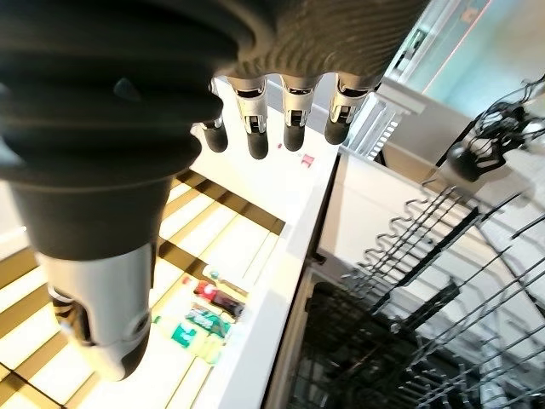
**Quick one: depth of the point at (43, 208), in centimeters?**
~5.0 cm

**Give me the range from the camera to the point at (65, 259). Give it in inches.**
~2.3 in

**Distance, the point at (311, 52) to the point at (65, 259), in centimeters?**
~8.4 cm

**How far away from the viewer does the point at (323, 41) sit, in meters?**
~0.075 m

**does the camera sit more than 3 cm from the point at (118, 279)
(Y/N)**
Y

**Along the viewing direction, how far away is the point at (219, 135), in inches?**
~7.0 in

